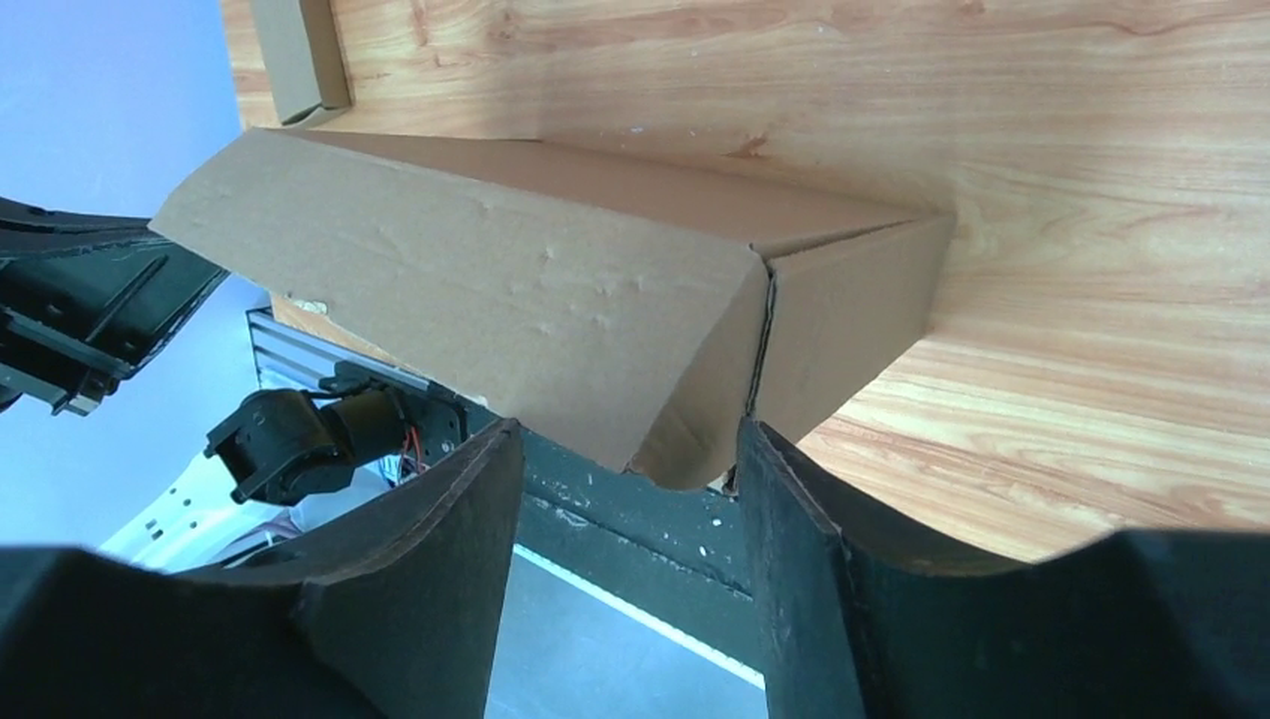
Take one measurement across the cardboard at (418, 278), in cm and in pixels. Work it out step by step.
Physical span ~ 29.4 cm
Edge pixels: (156, 230), (883, 365)
Span in pixels = sqrt((883 - 156)**2 + (365 - 230)**2) = 739 px
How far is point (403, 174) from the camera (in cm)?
22.2
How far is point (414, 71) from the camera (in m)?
0.480
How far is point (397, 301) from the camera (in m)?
0.185
